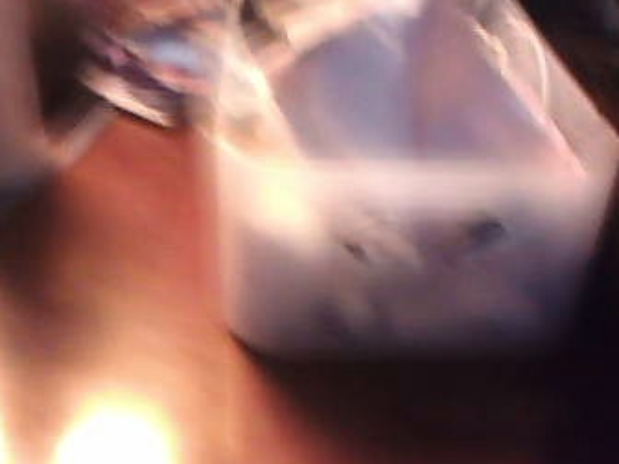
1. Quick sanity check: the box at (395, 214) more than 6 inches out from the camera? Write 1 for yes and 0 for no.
1
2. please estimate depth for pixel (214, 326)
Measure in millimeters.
Approx. 346 millimeters.
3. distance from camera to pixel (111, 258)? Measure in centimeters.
Approx. 39 centimeters.
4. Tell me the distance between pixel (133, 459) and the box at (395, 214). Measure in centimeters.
Approx. 12 centimeters.
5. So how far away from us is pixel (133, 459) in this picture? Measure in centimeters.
Approx. 28 centimeters.
